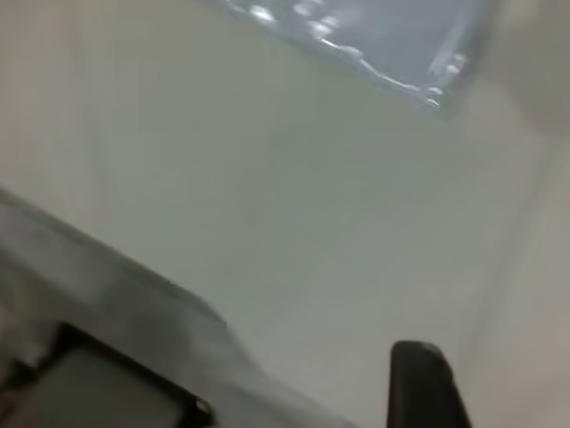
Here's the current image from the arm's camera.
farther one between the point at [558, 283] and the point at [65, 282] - The point at [65, 282]
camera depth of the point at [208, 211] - 39.8 centimetres
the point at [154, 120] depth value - 38.4 centimetres
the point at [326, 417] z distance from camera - 74.9 centimetres
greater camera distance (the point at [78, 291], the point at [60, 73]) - The point at [78, 291]
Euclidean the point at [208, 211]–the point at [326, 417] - 41.9 centimetres
